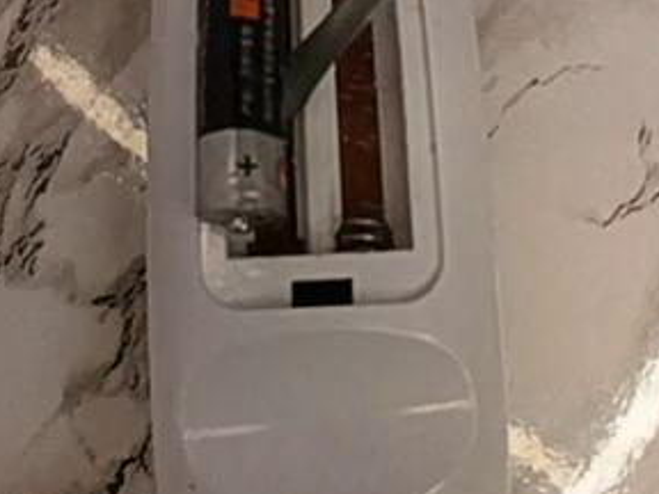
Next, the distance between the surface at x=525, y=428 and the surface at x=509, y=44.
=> Approx. 6.5 cm.
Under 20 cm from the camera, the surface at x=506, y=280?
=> Yes.
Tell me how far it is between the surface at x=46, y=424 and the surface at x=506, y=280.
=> Approx. 7.9 cm.
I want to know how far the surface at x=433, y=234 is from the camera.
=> Approx. 8.8 cm.
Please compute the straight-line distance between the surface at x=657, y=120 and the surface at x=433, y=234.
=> Approx. 6.4 cm.
